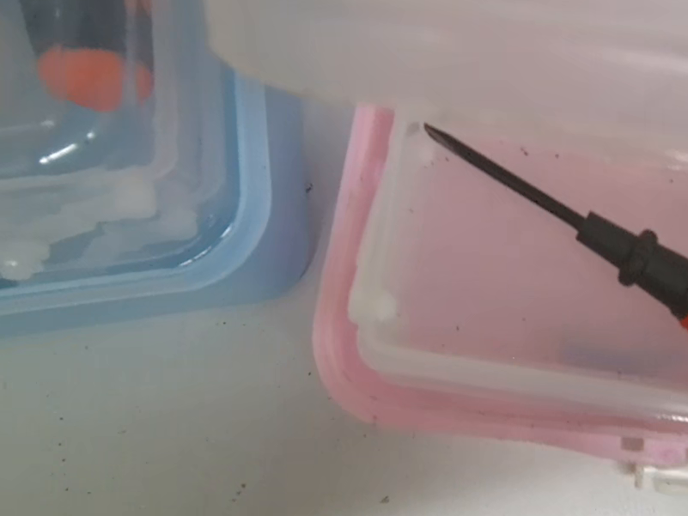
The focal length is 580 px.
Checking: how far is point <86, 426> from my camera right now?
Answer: ~25.9 cm
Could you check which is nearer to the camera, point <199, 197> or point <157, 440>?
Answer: point <199, 197>
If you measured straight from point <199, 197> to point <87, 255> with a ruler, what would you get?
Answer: ~3.3 cm
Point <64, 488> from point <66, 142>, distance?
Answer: ~14.3 cm
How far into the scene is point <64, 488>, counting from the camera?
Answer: ~25.6 cm
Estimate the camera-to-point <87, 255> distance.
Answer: ~18.5 cm
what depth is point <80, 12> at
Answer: ~16.3 cm
